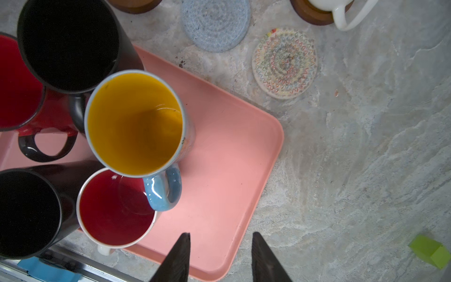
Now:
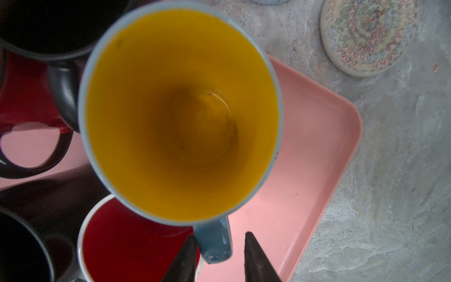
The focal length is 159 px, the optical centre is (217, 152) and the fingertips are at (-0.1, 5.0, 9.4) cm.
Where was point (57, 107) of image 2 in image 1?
[72, 118]
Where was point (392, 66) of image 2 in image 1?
[303, 92]
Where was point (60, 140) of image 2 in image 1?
[67, 140]
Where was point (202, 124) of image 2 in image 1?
[166, 131]
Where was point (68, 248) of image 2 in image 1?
[71, 204]
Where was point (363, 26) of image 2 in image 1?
[280, 66]
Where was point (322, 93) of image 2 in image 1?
[254, 110]
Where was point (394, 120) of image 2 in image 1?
[311, 130]
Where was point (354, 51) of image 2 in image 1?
[275, 82]
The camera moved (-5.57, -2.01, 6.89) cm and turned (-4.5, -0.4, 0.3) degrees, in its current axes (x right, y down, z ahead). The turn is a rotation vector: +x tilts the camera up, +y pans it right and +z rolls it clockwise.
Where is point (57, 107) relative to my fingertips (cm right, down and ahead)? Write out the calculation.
In image 1: (72, 118)
Lens distortion: small
Without the rotation = (72, 118) rotated by (4.5, 0.4, -0.3) degrees = (71, 106)
Shift in x = 71 - 57 = 14 px
Pixels from centre = 71 - 217 = -146 px
Depth = (focal length * move right - pixels from centre * move ahead) / shift = (159 * (-5.57) - (-146) * 6.89) / 14 = (-885.63 - (-1005.94)) / 14 = 120.31 / 14 = 8.6 cm
Right of the camera ~ -8.5 cm
Down from the camera ~ -2.3 cm
From the fingertips = (right, down, depth) - fingertips = (-8.5, -2.3, 8.6) - (-0.1, 5.0, 9.4) = (-8.4, -7.3, -0.8) cm
Is that point where the fingertips would close? no
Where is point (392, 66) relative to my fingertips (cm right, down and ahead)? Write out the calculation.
In image 1: (303, 92)
Lens distortion: small
Without the rotation = (303, 92) rotated by (4.5, 0.4, -0.3) degrees = (307, 77)
Shift in x = 307 - 392 = -85 px
Pixels from centre = 307 - 217 = 90 px
Depth = (focal length * move right - pixels from centre * move ahead) / shift = (159 * (-5.57) - 90 * 6.89) / (-85) = (-885.63 - 620.1) / (-85) = -1505.73 / (-85) = 17.7 cm
Right of the camera ~ 19.4 cm
Down from the camera ~ -8.9 cm
From the fingertips = (right, down, depth) - fingertips = (19.4, -8.9, 17.7) - (-0.1, 5.0, 9.4) = (19.5, -13.9, 8.3) cm
Is that point where the fingertips would close? no
